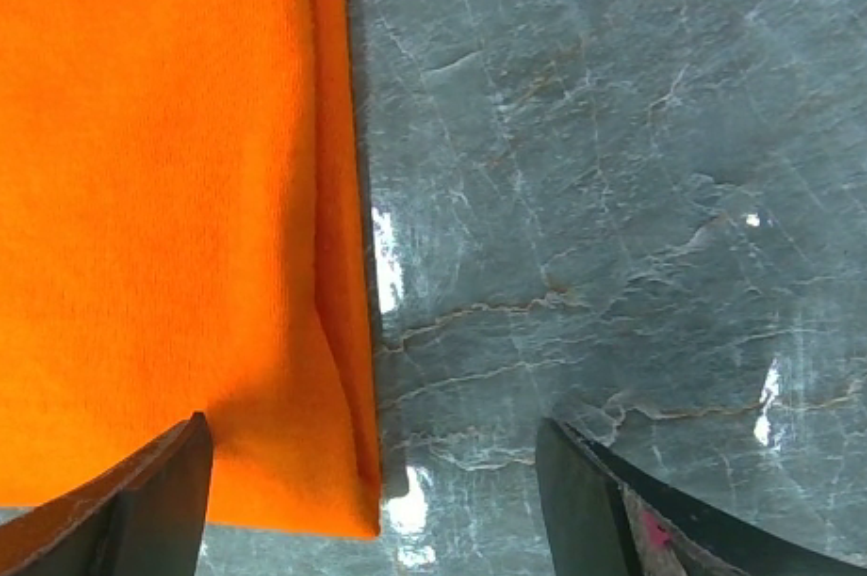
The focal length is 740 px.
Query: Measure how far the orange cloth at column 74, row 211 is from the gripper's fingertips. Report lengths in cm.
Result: 7.7 cm
